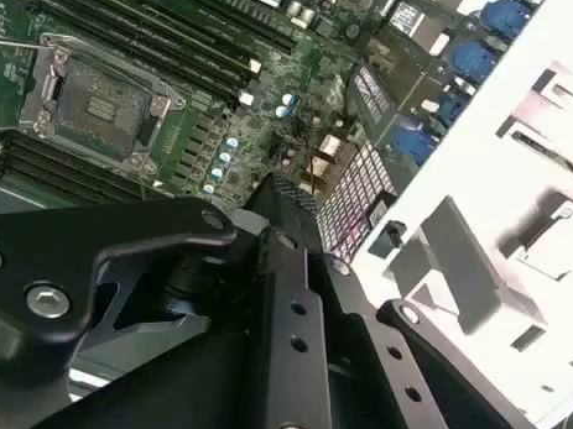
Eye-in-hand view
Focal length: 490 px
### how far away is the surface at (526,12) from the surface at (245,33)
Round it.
17 cm.

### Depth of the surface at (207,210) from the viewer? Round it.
12 cm.

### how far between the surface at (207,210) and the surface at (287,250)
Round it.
2 cm.

